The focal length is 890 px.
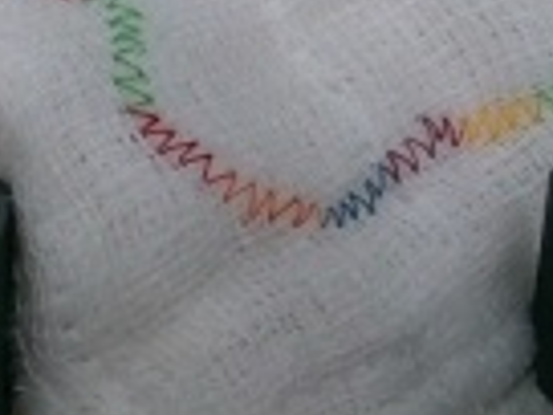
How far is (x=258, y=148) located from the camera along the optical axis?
0.291 feet

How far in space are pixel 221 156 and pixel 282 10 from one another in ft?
0.06

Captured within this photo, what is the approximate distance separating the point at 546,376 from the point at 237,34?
0.05m

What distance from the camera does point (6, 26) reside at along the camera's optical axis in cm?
8.8

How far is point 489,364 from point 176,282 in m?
0.03

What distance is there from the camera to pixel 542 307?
0.09m

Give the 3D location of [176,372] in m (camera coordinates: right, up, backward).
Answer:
(-0.009, -0.015, -0.082)

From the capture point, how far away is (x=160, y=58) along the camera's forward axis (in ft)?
0.29

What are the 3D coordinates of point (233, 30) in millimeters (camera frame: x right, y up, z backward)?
(-5, 19, -93)

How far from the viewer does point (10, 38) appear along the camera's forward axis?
8.8 centimetres

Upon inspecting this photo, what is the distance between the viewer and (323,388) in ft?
0.28

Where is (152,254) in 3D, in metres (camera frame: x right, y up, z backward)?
(-0.012, -0.004, -0.083)

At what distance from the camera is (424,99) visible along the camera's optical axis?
9.6 cm

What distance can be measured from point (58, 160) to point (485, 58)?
4.7 centimetres

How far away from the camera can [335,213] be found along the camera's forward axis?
3.50 inches

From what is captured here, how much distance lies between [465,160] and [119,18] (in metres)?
0.04

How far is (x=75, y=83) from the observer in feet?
0.28
